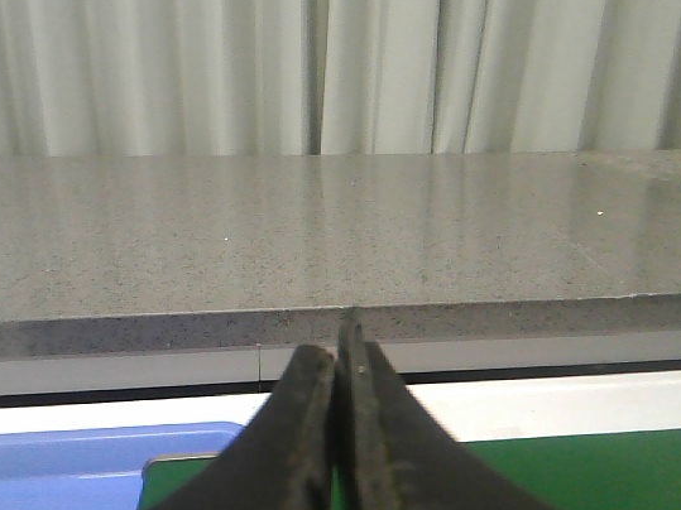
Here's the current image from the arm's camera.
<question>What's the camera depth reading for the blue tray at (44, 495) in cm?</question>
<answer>50.1cm</answer>
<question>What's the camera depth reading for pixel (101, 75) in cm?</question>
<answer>109.8cm</answer>
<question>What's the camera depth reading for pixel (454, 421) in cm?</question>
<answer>59.1cm</answer>
